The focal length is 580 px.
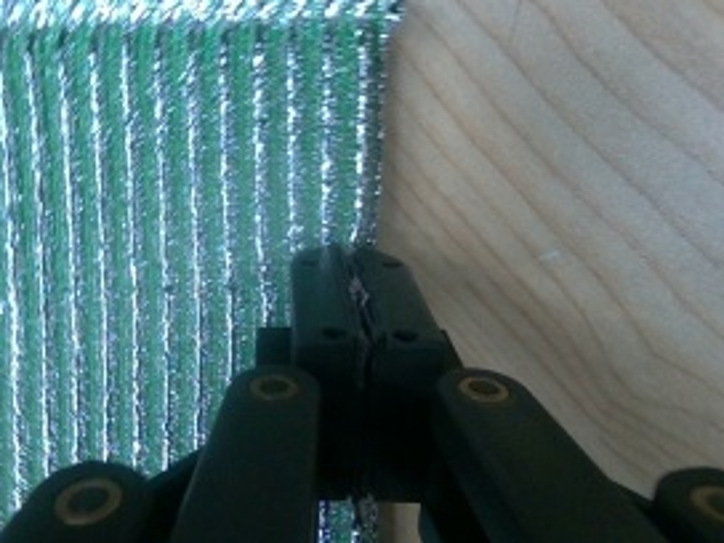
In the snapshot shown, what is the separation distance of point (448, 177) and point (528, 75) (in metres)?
0.024

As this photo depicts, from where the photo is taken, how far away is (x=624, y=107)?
11.5 centimetres

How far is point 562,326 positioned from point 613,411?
0.065 feet

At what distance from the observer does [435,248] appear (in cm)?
11.9

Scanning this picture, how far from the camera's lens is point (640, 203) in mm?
116

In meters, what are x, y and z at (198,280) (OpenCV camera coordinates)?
(-0.031, 0.002, 0.105)

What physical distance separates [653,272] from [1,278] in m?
0.128

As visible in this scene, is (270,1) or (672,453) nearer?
(270,1)

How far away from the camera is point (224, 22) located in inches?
3.73

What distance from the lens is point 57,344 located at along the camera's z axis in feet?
0.360

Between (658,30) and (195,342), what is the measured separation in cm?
10.3

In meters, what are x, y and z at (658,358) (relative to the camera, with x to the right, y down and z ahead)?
(0.057, 0.017, 0.119)

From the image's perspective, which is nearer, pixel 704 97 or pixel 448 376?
pixel 448 376

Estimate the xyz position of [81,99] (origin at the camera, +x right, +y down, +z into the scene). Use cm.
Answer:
(-5.0, -3.1, 9.8)

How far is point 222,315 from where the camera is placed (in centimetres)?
10.6

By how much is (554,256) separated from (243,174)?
0.205 feet

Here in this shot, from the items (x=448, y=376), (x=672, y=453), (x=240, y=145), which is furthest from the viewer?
(x=672, y=453)

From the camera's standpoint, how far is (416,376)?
79mm

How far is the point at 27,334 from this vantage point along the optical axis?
0.362 ft

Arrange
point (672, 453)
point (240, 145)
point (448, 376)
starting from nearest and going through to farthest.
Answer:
point (448, 376)
point (240, 145)
point (672, 453)

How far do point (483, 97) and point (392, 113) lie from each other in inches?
0.73

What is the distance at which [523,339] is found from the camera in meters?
0.120
